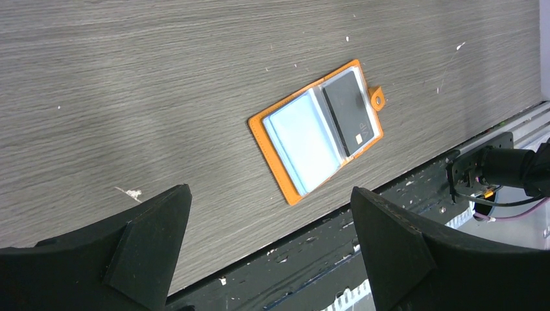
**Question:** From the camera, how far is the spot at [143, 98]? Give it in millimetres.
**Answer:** It's roughly 226 mm from the lens.

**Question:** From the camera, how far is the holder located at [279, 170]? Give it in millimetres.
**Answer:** It's roughly 289 mm from the lens.

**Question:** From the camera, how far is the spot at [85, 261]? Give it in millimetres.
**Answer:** It's roughly 66 mm from the lens.

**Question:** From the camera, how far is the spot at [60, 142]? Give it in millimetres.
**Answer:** It's roughly 203 mm from the lens.

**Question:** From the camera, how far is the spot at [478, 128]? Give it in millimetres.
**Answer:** It's roughly 477 mm from the lens.

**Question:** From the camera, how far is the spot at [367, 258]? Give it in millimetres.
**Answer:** It's roughly 123 mm from the lens.

